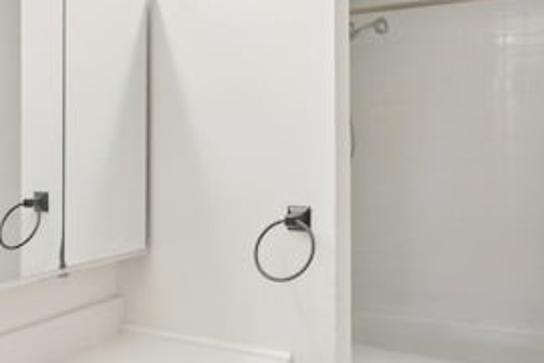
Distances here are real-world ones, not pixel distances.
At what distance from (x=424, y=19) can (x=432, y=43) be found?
0.48 feet

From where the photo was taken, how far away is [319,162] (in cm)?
161

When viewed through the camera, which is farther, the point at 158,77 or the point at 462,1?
the point at 462,1

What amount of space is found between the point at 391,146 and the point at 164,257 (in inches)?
79.8

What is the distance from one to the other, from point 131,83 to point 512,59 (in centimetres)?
224

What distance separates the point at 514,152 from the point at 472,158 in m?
0.22

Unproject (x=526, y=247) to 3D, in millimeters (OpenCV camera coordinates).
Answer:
(1357, 342, 3284)

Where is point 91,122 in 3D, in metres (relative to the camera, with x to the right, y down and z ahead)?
(-0.51, -0.17, 1.72)

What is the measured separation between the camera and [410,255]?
356 centimetres

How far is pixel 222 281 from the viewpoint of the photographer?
1.77 m

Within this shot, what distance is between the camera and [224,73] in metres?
1.74

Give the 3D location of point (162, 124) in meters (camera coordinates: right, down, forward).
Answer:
(-0.33, -0.18, 1.85)

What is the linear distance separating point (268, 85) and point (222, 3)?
0.29 m

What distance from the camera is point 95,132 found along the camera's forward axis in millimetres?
1733

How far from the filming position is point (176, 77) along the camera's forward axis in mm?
1819

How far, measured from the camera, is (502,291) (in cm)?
335

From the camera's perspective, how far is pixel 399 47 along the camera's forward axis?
11.5 feet

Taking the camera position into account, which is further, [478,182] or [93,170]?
[478,182]

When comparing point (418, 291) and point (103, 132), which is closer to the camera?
point (103, 132)

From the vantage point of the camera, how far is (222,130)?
5.76 ft

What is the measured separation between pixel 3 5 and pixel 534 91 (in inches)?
105
